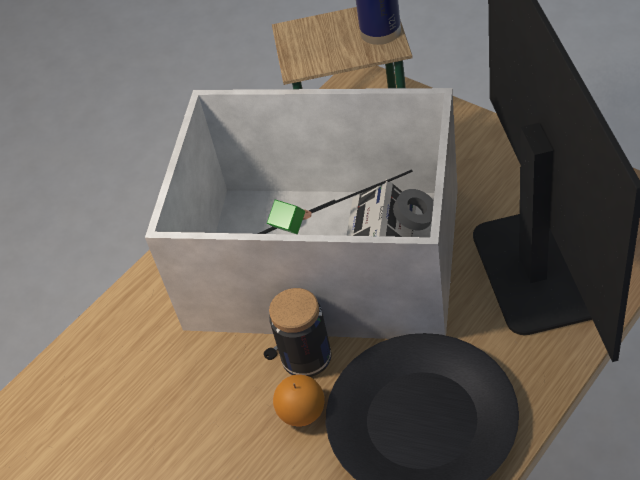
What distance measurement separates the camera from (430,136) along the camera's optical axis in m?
1.577

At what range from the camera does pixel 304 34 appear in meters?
1.614

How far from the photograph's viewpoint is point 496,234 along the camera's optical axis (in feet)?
5.219

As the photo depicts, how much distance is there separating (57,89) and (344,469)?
215.8cm

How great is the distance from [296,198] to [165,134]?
137.1 cm

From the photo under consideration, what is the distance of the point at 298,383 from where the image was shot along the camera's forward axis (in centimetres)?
139.8

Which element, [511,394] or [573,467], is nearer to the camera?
[511,394]

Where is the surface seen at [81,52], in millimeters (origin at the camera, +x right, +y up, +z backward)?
(-770, 605, -3306)

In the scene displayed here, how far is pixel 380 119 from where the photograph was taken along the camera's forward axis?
5.134 ft

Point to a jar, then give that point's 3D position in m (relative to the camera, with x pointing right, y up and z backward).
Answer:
(300, 332), at (-0.027, -0.126, -1.396)

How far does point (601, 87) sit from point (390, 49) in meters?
1.482

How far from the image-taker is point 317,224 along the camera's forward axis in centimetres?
166.5

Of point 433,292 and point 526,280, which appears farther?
point 526,280

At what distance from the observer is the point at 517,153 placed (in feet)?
5.001

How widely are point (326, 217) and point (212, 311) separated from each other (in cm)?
27.2

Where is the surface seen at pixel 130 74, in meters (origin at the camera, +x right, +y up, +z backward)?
(-0.592, 0.517, -3.198)

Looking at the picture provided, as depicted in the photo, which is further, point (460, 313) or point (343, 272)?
point (460, 313)

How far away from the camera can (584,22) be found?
10.042ft
